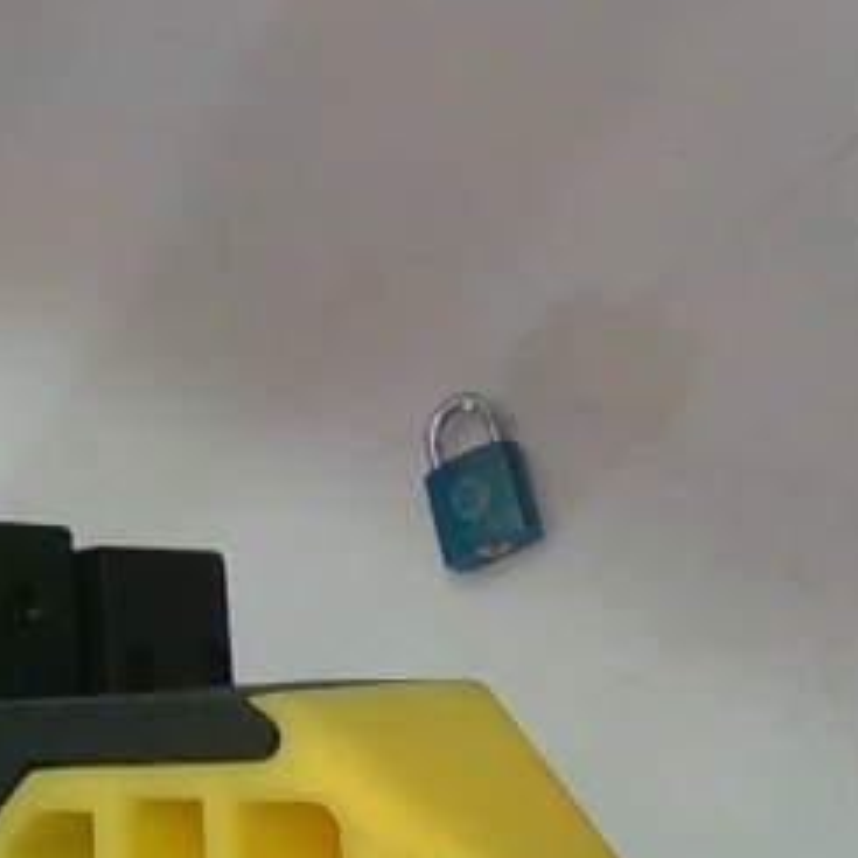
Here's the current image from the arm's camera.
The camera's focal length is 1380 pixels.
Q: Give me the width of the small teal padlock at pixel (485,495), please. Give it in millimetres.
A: 24 millimetres
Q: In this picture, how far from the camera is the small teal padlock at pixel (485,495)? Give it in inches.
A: 12.7 inches
